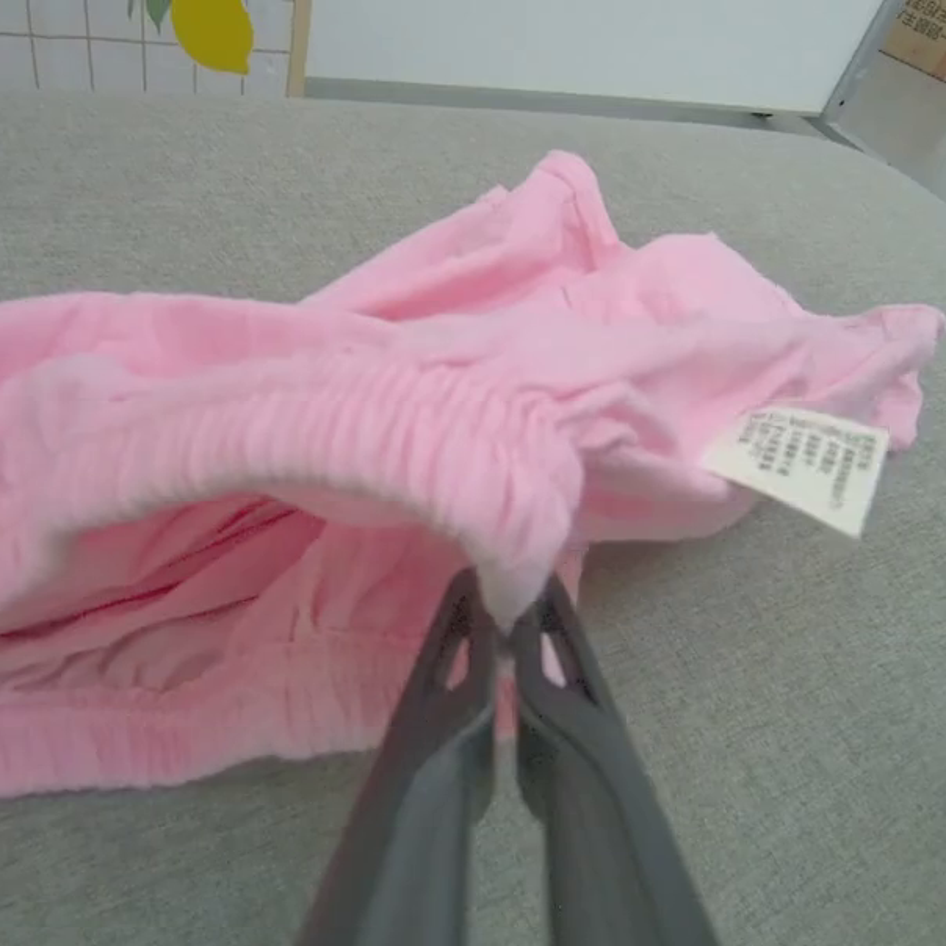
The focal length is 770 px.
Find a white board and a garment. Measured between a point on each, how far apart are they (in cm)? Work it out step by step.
White board: at (722, 52), depth ≈ 128.9 cm
Garment: at (152, 628), depth ≈ 15.4 cm
Offset across the image ≈ 97.2 cm
Depth offset = 128.9 - 15.4 = 113.5 cm
Distance = √(offset across the image² + depth offset²) = √(97.2² + 113.5²) = 149.4 cm
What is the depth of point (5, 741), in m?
0.14
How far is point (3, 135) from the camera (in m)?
0.26
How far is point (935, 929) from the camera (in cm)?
19.5
